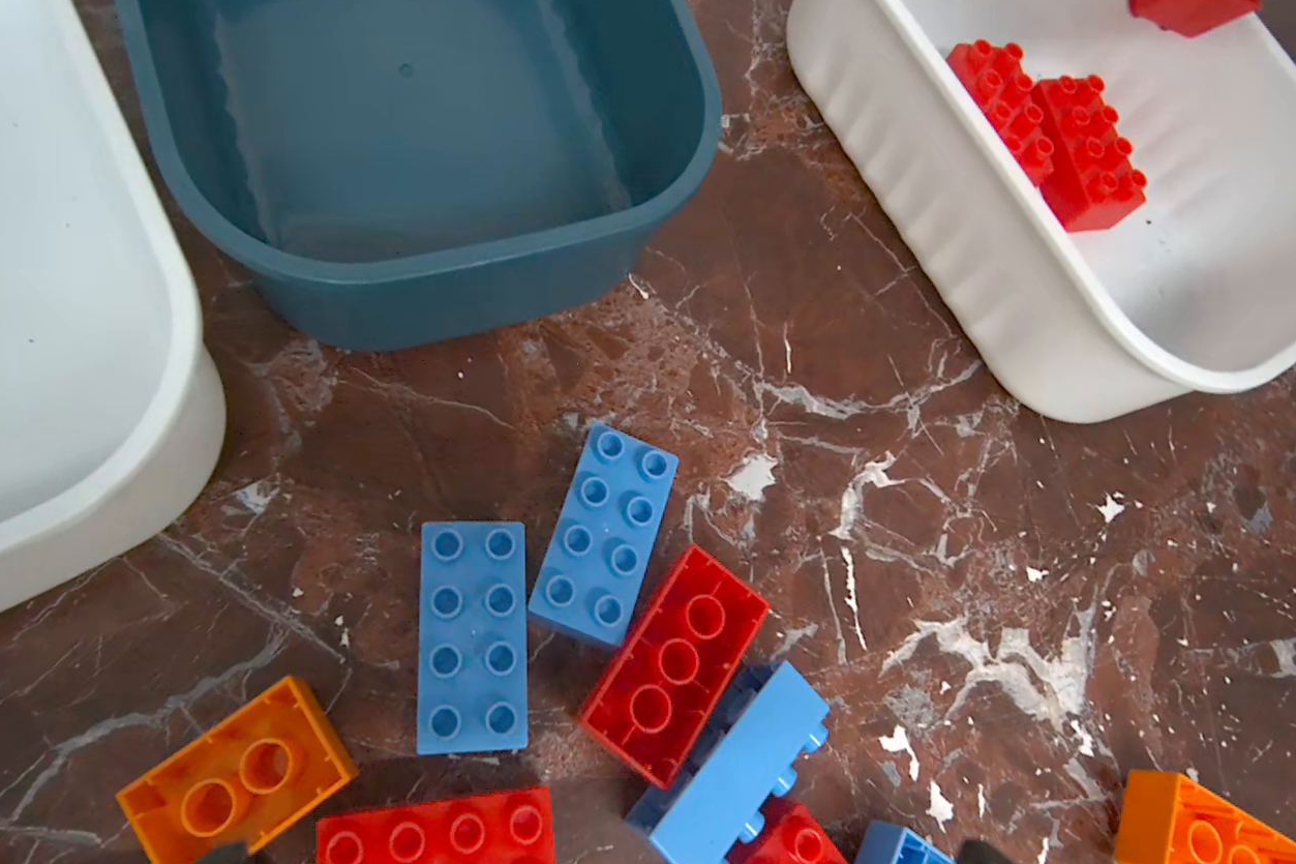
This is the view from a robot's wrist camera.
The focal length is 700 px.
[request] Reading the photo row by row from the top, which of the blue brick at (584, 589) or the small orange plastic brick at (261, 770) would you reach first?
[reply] the blue brick
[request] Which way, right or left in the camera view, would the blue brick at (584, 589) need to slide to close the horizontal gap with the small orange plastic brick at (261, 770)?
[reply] left
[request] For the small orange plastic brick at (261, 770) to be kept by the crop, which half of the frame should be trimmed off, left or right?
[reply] right
